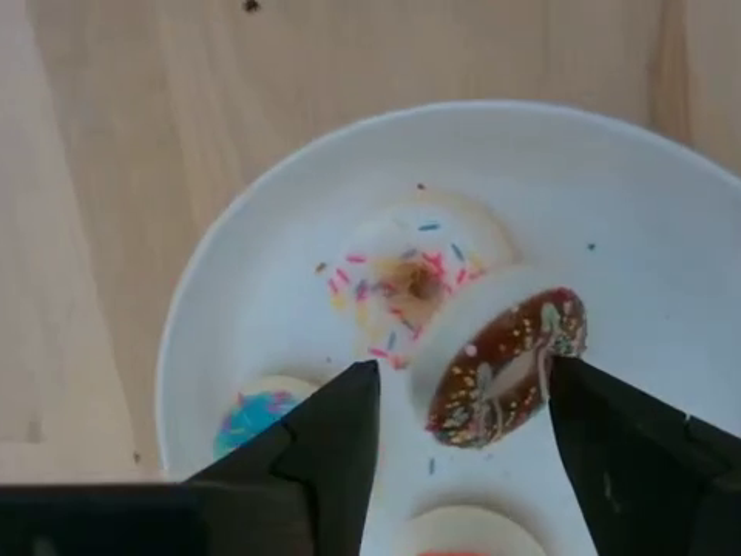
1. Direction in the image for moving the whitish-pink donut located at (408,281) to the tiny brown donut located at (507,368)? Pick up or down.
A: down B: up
A
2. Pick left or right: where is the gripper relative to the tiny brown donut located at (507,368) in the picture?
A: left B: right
A
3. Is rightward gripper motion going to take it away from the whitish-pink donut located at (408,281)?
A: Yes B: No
A
